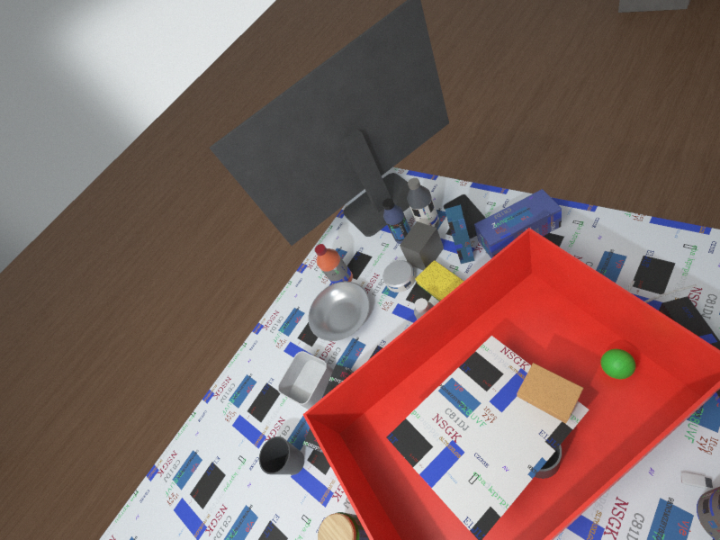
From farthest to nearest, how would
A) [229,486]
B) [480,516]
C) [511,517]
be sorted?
[229,486]
[511,517]
[480,516]

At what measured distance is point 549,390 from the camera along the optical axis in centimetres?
70.8

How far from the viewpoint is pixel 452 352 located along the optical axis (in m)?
0.938

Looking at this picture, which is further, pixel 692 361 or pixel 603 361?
pixel 603 361

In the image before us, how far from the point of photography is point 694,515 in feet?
2.133

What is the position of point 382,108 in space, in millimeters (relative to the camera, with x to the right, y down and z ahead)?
(61, -428, 1077)

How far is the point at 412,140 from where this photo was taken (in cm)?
119.6

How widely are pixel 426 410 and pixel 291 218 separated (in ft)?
2.088

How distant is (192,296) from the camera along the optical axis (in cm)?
264.3

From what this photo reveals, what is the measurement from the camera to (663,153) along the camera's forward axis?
1.961 meters

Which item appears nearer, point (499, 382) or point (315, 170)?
point (499, 382)

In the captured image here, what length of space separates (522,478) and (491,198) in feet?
2.394

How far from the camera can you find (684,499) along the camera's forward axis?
664mm

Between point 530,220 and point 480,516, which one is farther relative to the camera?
point 530,220

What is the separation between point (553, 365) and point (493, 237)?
321mm

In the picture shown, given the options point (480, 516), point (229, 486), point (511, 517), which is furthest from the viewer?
point (229, 486)

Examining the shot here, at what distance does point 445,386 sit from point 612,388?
32.3 cm

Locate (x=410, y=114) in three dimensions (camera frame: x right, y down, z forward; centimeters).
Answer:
(14.2, -43.5, 113.7)

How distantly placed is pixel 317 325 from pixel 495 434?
54.1 centimetres

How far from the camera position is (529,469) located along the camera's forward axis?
2.206 feet

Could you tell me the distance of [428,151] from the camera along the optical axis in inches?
101.31

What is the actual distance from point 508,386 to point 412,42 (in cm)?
83.6

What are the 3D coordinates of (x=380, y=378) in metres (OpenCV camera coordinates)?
(0.044, 0.234, 0.878)
